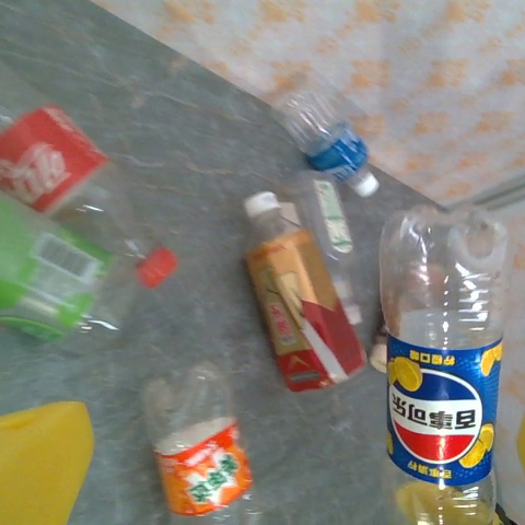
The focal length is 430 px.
**If x increases rightward in the image, is the image x of the brown-and-red bottle at pixel 299,312 minus the image x of the orange-label bottle at pixel 201,459 positive or negative?
1. positive
2. negative**
1.

**Suppose the image is cut down the middle and the two halves trade places. Would the red-label bottle at pixel 36,159 then sit in the right-hand half?
1. no
2. yes**
2.

**From the camera's view, does putting your hand on the right side of the blue label at pixel 442,372 and pushing move the blue label at pixel 442,372 toward the brown-and-red bottle at pixel 299,312?
1. no
2. yes**
2.

**If objects are stored in an array ordered by image column, with index 0 at the left, which gets index 0: the red-label bottle at pixel 36,159 or the orange-label bottle at pixel 201,459?
1. the orange-label bottle
2. the red-label bottle**
2.

**Consider two claims. First: the blue-capped bottle at pixel 331,142 is farther from the lens than the orange-label bottle at pixel 201,459. Second: the orange-label bottle at pixel 201,459 is farther from the lens than the blue-capped bottle at pixel 331,142. Which one is correct, the second claim or the first claim?
1. the second claim
2. the first claim**
2.

**Scanning this photo from bottom to top, which do you reach first, the orange-label bottle at pixel 201,459 or the red-label bottle at pixel 36,159?
1. the orange-label bottle
2. the red-label bottle**
1.

